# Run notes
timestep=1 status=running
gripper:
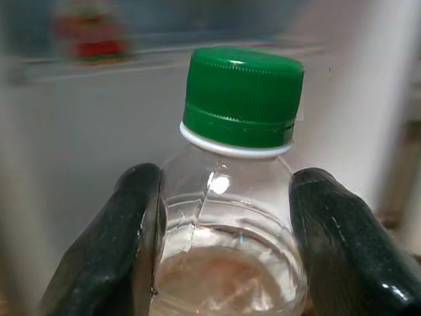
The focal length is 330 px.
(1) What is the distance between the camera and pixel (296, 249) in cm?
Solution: 9.4 centimeters
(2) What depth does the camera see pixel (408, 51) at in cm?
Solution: 26.6 centimeters
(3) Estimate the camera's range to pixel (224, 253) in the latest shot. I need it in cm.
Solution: 9.9 centimeters
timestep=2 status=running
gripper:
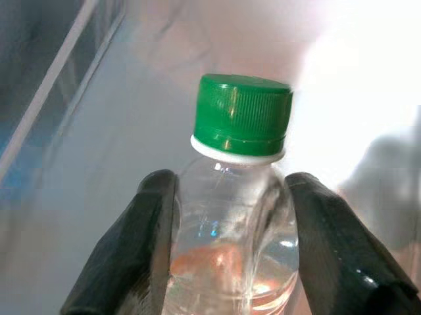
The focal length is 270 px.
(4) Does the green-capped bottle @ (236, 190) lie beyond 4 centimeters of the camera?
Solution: yes
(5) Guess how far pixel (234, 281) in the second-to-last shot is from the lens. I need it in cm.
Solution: 9.8 centimeters
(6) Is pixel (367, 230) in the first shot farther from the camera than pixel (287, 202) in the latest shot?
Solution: no
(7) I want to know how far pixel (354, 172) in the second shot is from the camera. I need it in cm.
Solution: 16.9 centimeters
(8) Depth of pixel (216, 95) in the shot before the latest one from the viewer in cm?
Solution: 7.4 centimeters
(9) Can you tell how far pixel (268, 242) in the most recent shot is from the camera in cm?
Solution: 8.6 centimeters
